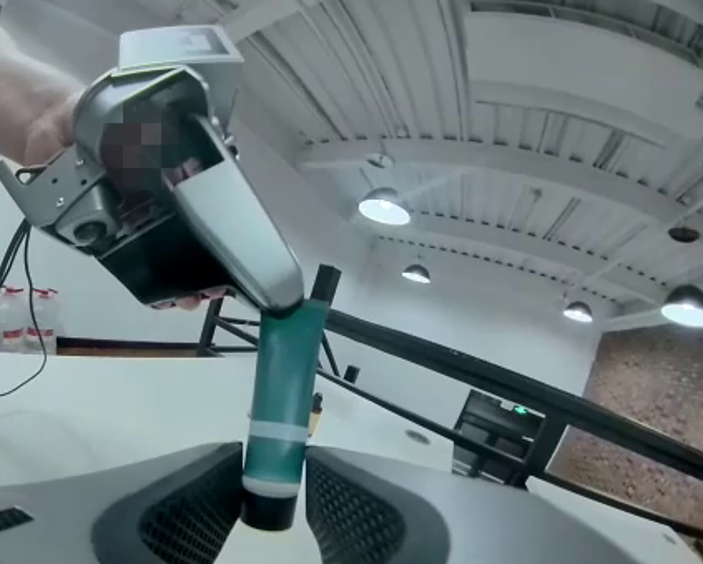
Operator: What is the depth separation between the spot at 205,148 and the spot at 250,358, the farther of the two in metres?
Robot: 0.581
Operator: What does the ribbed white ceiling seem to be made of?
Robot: It seems to be made of painted corrugated metal.
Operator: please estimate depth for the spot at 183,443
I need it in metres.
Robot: 0.231
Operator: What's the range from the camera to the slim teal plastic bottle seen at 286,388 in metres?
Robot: 0.112
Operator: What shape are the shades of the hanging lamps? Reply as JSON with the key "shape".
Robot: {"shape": "dome"}
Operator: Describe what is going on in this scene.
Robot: A teal tube-like container with a black end is between the grey gripper jaws at the bottom of the view, while another device, with a hand behind it, reaches its top from the upper left. Around them are white table surfaces and black railings or frames. The room has a high white ceiling with hanging lamps, and a brown textured wall on the right.
